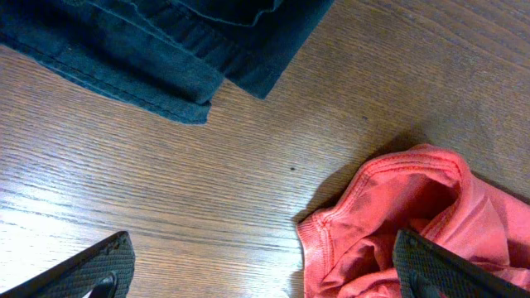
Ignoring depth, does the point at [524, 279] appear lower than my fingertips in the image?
Yes.
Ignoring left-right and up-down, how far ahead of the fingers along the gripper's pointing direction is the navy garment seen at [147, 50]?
The navy garment seen at [147, 50]: 0.035 meters.
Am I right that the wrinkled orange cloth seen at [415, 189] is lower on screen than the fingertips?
No.
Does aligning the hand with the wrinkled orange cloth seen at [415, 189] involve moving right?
yes
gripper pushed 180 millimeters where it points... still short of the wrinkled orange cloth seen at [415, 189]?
no
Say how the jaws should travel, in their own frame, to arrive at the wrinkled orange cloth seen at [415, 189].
Go 0.098 meters right, 0.028 meters down and 0.075 meters forward.
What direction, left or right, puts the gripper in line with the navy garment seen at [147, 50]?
Left, as far as I can tell.
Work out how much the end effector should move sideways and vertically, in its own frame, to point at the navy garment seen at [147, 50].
The alignment correction needed for the navy garment seen at [147, 50] in the tool frame is 0.043 meters left and 0.061 meters up.
